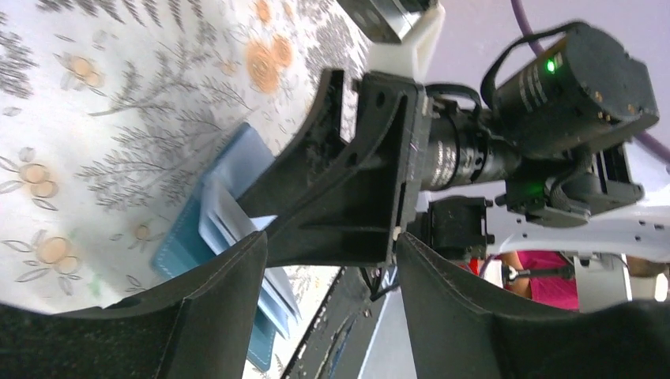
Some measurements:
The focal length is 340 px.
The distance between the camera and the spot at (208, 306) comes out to 8.2 cm.
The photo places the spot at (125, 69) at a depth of 19.5 cm.
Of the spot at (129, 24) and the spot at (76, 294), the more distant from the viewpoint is the spot at (129, 24).
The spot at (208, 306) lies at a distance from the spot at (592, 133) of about 20.2 cm.
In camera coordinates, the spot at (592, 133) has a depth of 17.8 cm.
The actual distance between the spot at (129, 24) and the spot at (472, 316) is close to 23.6 cm.
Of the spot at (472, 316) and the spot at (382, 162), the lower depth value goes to the spot at (472, 316).
